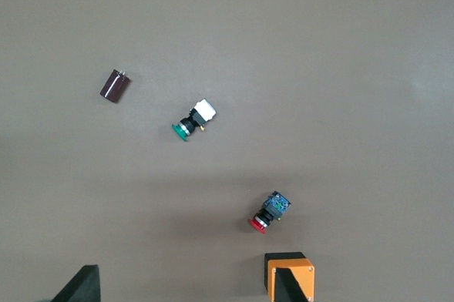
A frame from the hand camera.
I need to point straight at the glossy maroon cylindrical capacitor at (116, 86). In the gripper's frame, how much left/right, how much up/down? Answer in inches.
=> To line the gripper up with the glossy maroon cylindrical capacitor at (116, 86) in its own frame, it should move 5.8 inches to the left and 6.1 inches up.
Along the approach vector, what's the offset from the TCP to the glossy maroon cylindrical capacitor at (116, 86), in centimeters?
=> Around 37.2 centimeters forward.
